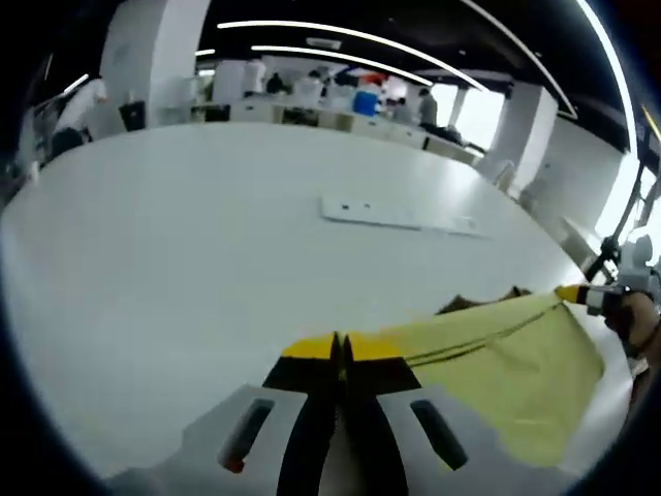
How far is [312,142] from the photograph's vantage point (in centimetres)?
52.1

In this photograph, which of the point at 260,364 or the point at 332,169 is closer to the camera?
the point at 260,364

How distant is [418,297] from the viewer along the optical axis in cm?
17.8

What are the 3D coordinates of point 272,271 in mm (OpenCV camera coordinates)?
(-53, 23, 169)

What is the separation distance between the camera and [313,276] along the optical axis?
17.5cm

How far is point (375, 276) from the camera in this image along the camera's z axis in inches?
7.42

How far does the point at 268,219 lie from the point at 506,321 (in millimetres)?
262

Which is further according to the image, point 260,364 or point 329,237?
point 329,237

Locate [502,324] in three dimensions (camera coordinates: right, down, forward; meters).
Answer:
(0.147, 0.073, 0.146)

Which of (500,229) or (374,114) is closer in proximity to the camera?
(500,229)

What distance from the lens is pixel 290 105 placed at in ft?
5.404

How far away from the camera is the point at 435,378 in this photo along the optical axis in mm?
110

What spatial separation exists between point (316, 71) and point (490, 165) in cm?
492.2

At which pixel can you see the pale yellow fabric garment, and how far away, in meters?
[497,361], 0.121 meters

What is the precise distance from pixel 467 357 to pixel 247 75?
432.7 cm

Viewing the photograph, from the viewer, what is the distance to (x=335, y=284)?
0.173 meters

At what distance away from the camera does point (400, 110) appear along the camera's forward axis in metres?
3.659

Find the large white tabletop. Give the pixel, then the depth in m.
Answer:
[207, 238], 0.181 m

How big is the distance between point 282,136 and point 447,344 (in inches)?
22.68
